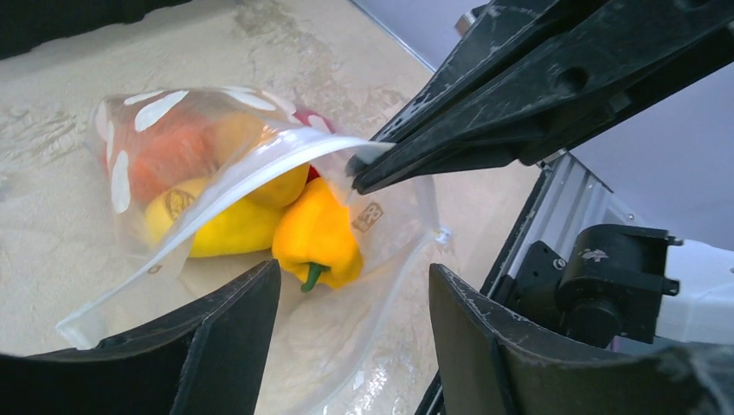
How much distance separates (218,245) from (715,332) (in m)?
0.349

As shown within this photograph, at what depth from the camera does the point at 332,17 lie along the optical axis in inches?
20.21

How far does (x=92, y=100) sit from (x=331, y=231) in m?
0.253

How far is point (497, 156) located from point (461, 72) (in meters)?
0.050

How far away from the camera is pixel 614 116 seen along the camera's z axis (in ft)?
0.437

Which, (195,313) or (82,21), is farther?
(82,21)

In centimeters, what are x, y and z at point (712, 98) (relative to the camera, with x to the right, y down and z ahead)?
(40.2, -13.1, 43.6)

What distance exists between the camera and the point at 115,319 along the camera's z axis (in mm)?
261

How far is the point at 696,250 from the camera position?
0.888 feet

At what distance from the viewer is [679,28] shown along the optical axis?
95mm

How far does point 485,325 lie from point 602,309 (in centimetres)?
24.4

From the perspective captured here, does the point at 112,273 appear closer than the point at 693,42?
No

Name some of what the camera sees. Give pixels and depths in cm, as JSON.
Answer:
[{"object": "yellow fruit", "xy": [220, 230], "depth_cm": 27.2}, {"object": "yellow pepper", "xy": [318, 233], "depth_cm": 26.9}]

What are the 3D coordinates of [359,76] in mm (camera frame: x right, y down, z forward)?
(-16, -170, 479)

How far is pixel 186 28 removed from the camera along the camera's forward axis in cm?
40.7

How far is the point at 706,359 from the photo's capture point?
3.2 centimetres

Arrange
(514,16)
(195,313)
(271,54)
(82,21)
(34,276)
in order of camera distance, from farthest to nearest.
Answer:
(271,54), (82,21), (34,276), (514,16), (195,313)

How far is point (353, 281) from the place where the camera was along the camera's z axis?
34.4 centimetres
